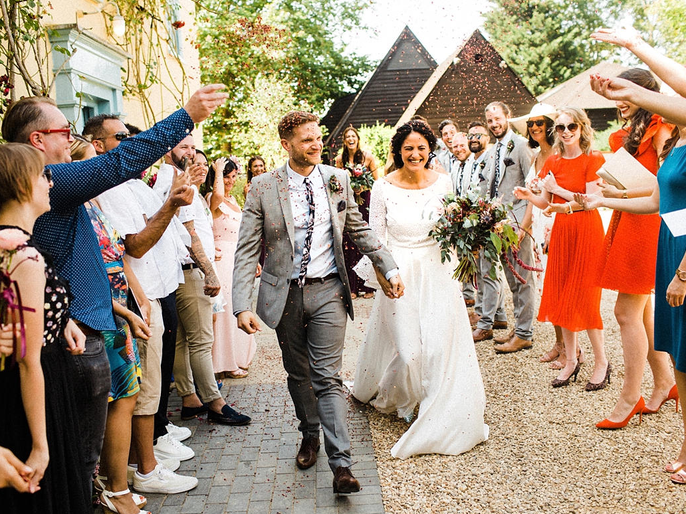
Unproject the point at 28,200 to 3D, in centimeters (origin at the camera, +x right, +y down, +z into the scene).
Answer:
(-112, -20, 200)

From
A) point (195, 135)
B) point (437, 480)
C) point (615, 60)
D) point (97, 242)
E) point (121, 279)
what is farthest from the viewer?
point (615, 60)

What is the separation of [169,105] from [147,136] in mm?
8375

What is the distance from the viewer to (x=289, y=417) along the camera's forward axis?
201 inches

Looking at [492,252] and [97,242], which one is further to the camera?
[492,252]

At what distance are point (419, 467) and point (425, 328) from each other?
1033 millimetres

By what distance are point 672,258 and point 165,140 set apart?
3.27 m

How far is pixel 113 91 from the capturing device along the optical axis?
7466 mm

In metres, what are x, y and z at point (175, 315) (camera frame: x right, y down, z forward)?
(-1.33, 0.46, 4.48)

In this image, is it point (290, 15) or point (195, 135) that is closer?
point (195, 135)

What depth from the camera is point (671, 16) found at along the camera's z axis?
34.2 meters

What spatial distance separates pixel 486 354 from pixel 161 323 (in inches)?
167

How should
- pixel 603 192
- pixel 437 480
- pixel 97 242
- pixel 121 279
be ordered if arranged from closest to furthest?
pixel 97 242 → pixel 121 279 → pixel 437 480 → pixel 603 192

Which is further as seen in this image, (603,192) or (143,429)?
(603,192)

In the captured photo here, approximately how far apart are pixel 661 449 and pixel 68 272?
13.4 ft

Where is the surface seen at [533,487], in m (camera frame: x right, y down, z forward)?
(1.23, 1.49, 3.75)

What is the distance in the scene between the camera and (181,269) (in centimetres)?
422

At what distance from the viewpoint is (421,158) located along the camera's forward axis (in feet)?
15.5

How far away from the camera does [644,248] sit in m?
4.52

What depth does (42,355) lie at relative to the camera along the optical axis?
2156 millimetres

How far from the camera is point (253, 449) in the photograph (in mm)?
4442

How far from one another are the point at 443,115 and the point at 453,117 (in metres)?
0.55

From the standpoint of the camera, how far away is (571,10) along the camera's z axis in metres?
50.8
